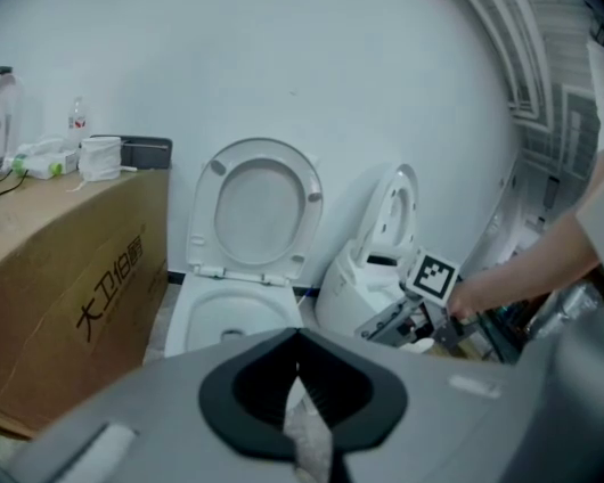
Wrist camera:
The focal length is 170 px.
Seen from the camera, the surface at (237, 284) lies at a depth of 52.0 centimetres.
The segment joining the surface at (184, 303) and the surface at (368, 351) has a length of 46.9 centimetres.
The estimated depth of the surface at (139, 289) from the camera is 44.1 centimetres.
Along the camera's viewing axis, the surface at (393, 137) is 78.8 centimetres out.
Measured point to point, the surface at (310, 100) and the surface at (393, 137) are 49.0 centimetres apart.
